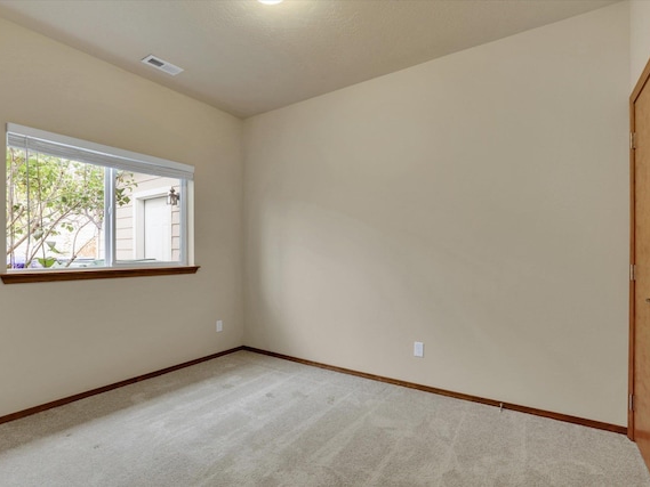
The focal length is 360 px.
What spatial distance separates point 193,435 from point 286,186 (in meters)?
2.47

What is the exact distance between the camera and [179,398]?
2.77 meters

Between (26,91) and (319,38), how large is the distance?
6.96 ft

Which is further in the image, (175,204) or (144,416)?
(175,204)

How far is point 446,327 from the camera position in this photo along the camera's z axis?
2867 mm

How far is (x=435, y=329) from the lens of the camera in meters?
2.91

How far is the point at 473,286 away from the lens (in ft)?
9.03

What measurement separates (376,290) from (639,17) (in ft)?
8.02

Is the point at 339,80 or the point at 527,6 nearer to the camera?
the point at 527,6

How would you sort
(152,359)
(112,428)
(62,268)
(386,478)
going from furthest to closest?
(152,359) > (62,268) > (112,428) > (386,478)

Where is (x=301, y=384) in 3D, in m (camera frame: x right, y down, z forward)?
(-0.21, 1.22, 3.08)

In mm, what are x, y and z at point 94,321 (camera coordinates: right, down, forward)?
(-1870, 629, 2839)

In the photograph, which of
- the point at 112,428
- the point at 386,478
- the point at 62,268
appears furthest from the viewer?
the point at 62,268

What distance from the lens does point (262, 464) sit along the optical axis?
6.31 feet

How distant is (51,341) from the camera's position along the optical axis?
2589 mm

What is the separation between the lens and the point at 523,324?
8.45ft

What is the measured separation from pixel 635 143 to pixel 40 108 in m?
3.95

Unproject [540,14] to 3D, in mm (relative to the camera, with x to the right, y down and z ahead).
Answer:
(1422, -1515, 2388)

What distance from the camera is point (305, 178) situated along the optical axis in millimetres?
3685

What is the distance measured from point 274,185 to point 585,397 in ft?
10.5

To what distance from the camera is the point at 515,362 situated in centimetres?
260

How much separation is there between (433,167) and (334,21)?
4.31 feet

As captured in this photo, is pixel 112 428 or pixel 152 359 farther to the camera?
pixel 152 359
